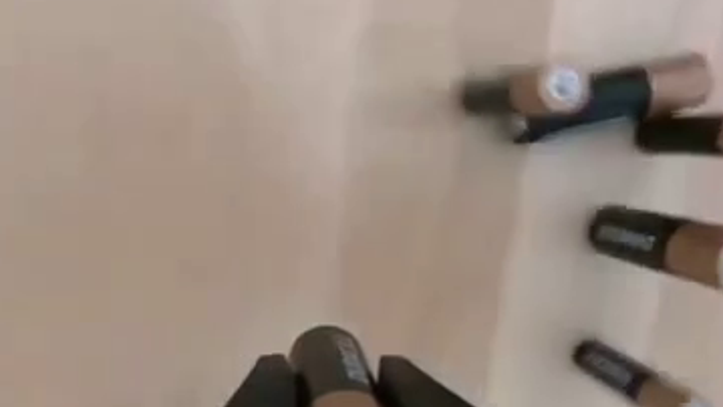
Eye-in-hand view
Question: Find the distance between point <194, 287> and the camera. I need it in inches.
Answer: about 6.2 inches

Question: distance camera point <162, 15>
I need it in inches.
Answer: about 5.9 inches

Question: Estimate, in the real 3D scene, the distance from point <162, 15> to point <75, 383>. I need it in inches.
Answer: about 3.7 inches

